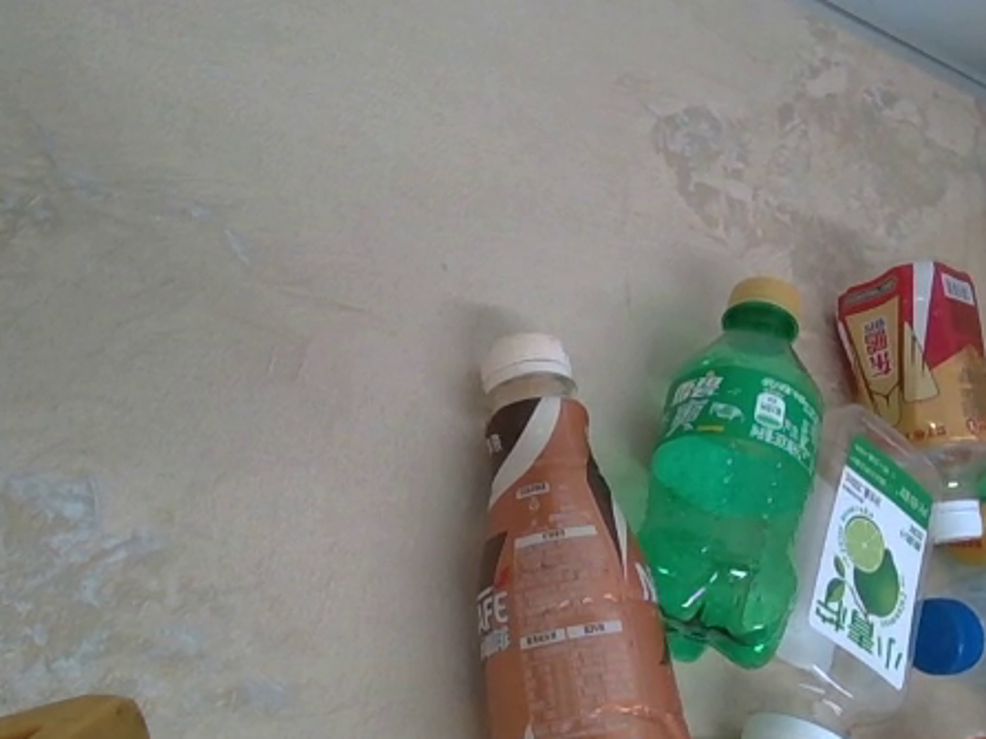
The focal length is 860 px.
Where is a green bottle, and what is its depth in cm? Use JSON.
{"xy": [729, 484], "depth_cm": 30.4}
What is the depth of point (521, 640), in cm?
25.4
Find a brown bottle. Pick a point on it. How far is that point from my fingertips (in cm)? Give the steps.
Where the fingertips would meet: pixel (567, 722), depth: about 9.4 cm
Brown bottle: pixel (565, 638), depth: about 24.9 cm
Forward = object depth - fingertip depth = 24.9 - 9.4 = 15.5 cm
Right of the fingertips: about 0.1 cm
Down from the fingertips: about 3.2 cm
Distance = sqrt(forward^2 + right^2 + down^2) = sqrt(15.5^2 + 0.1^2 + 3.2^2) = 15.8 cm
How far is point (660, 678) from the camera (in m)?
0.253
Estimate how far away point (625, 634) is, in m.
0.252
